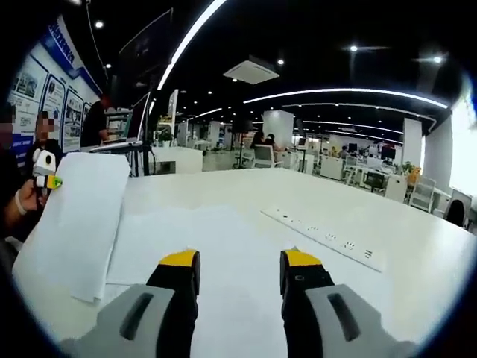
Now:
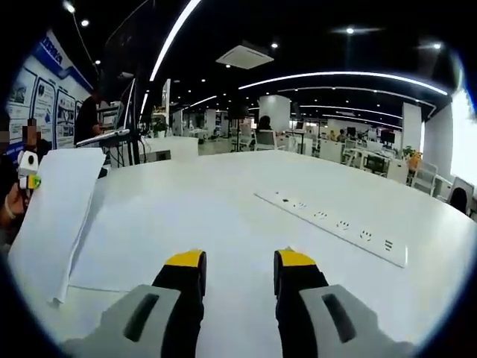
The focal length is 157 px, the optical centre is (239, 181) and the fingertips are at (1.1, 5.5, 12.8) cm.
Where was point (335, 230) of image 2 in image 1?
[323, 241]
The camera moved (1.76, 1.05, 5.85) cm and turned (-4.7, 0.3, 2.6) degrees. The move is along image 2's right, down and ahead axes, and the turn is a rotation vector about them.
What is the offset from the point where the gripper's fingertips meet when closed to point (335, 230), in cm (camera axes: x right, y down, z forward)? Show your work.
Same point in image 1: (323, 241)
Lens distortion: too large to triangulate
Estimated depth ≈ 18.4 cm
Right of the camera ≈ 13.5 cm
Down from the camera ≈ 7.0 cm
From the fingertips = (right, down, depth) - fingertips = (13.5, 7.0, 18.4) - (1.1, 5.5, 12.8) = (12.4, 1.5, 5.6) cm
Between the fingers? no
